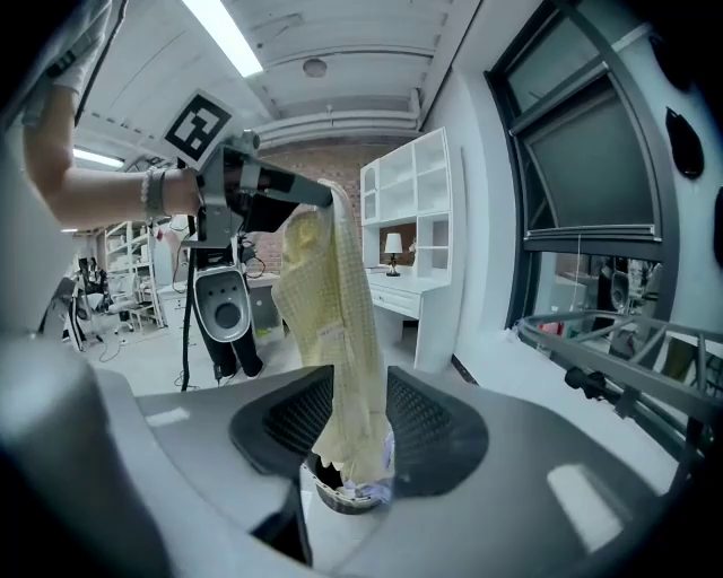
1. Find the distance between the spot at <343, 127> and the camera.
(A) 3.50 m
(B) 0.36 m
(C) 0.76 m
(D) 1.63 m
D
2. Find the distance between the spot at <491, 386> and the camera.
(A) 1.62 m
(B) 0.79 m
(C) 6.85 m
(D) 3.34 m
B
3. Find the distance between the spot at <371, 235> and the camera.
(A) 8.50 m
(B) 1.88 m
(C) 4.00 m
B
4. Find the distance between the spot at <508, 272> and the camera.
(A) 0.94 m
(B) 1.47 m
A
